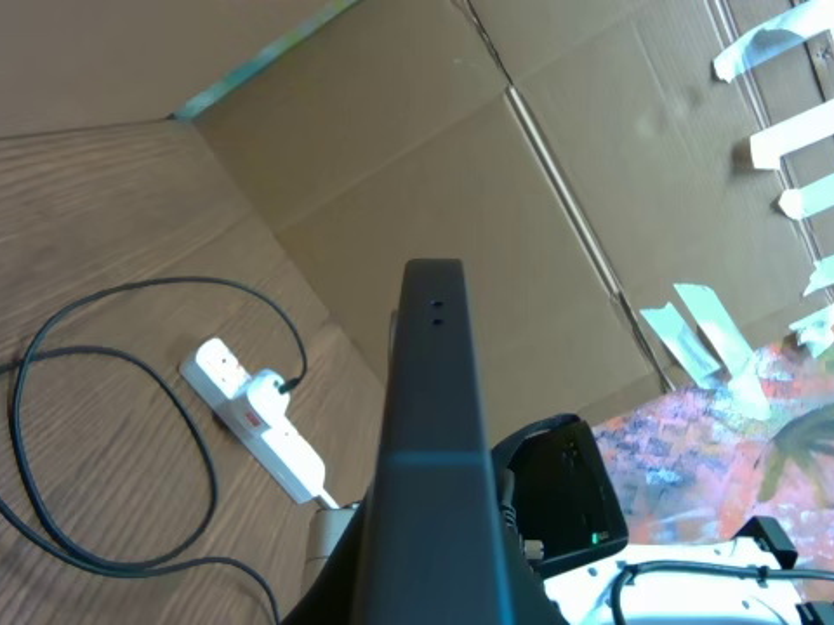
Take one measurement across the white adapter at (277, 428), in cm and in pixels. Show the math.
Real size ≈ 20.1 cm
Opposite edges: (203, 346), (323, 479)
Apparent size = √((323 − 203)² + (479 − 346)²) = 179 px
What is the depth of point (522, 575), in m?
0.066
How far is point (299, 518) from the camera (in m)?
0.619
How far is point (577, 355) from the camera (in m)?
0.987
